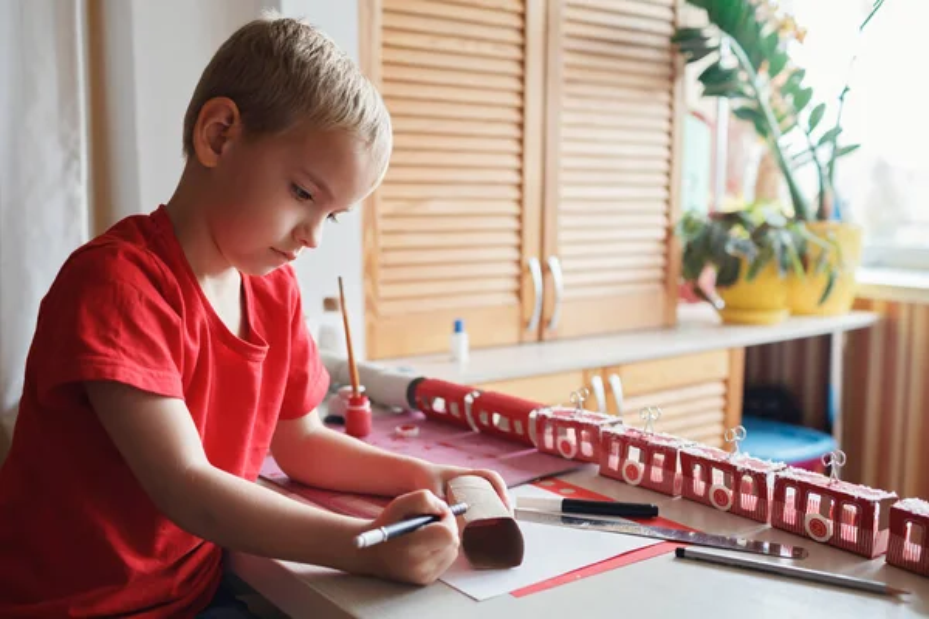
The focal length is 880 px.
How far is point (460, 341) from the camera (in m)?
1.918
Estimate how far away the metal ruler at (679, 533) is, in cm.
90.0
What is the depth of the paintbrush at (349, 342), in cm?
126.4
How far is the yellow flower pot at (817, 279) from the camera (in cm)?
250.6
